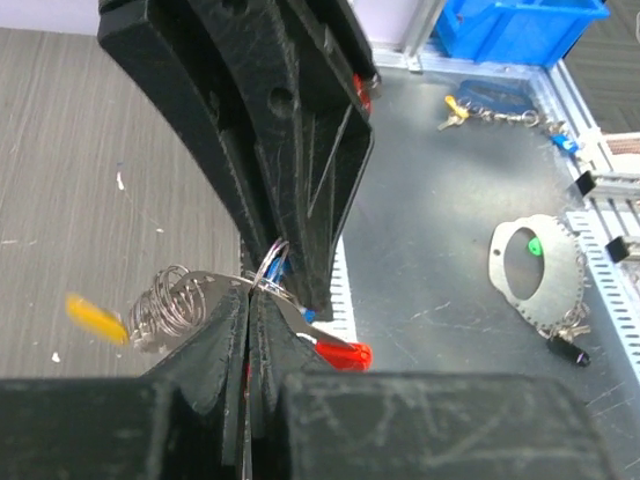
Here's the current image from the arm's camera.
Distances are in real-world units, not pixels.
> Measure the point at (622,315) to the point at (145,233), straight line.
Estimated: 60 centimeters.
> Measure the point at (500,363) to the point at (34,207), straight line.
Estimated: 57 centimeters.
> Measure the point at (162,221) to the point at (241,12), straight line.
Estimated: 49 centimeters.
